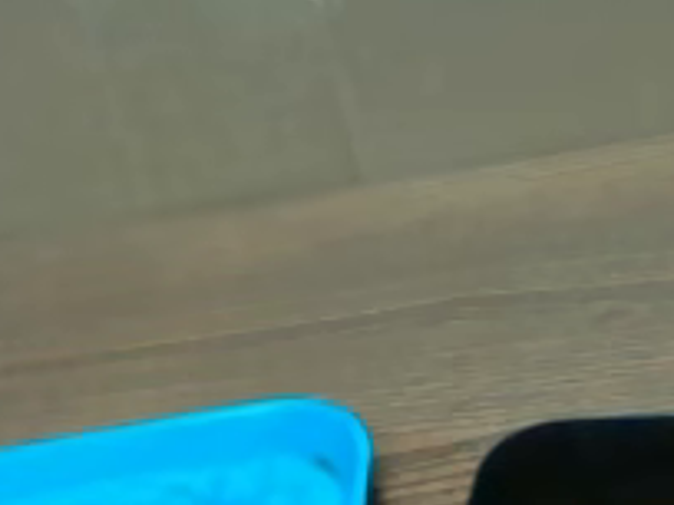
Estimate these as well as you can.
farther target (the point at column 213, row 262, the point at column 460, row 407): The point at column 213, row 262
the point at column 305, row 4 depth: 0.622 metres
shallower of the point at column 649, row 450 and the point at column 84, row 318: The point at column 649, row 450
